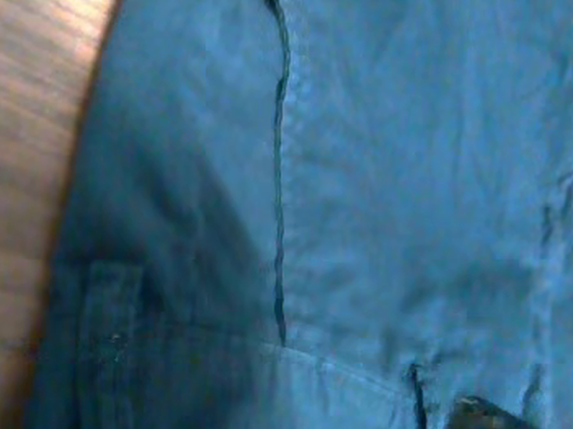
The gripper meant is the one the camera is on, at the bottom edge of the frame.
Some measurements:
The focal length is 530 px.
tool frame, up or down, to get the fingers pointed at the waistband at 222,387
down
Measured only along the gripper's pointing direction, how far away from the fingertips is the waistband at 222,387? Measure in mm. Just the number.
44
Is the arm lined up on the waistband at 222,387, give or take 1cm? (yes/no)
No
